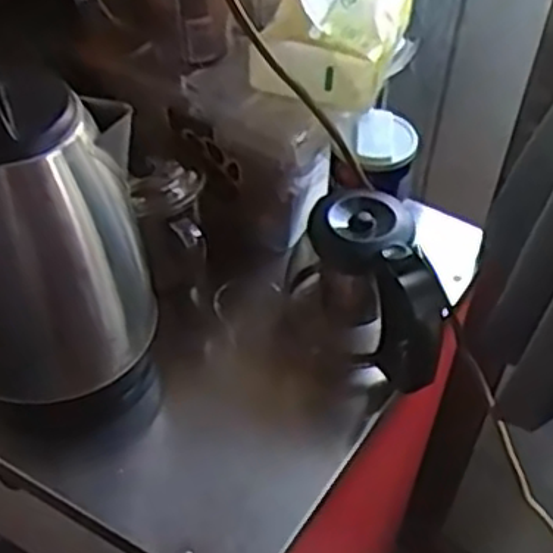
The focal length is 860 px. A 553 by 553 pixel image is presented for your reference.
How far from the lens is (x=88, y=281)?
1.779ft

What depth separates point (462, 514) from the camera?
130.0 cm

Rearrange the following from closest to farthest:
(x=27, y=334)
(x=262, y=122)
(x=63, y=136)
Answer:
(x=63, y=136) → (x=27, y=334) → (x=262, y=122)

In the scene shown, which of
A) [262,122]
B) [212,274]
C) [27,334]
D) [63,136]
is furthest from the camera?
[212,274]

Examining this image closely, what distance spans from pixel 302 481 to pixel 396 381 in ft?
0.360

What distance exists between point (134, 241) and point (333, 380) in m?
0.194

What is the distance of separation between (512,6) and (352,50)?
16.32 inches

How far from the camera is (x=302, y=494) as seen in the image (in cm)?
58.6

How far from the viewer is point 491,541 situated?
1283 millimetres

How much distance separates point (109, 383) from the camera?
0.590m

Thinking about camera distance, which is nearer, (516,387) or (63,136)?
(63,136)

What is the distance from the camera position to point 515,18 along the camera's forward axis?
3.166 feet

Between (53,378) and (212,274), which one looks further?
(212,274)

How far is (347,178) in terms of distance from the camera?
2.239 ft

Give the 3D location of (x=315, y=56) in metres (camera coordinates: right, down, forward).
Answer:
(0.028, -0.153, 0.626)

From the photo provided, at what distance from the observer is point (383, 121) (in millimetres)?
685

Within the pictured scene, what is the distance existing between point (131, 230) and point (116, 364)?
0.299 ft

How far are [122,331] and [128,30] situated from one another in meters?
0.251

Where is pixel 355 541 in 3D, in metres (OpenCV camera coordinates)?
(0.086, 0.290, 0.911)

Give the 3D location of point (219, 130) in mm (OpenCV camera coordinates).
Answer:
(-42, -109, 672)

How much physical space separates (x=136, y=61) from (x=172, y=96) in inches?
2.40

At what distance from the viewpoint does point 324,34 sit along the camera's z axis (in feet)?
2.045

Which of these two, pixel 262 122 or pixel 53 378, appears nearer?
pixel 53 378
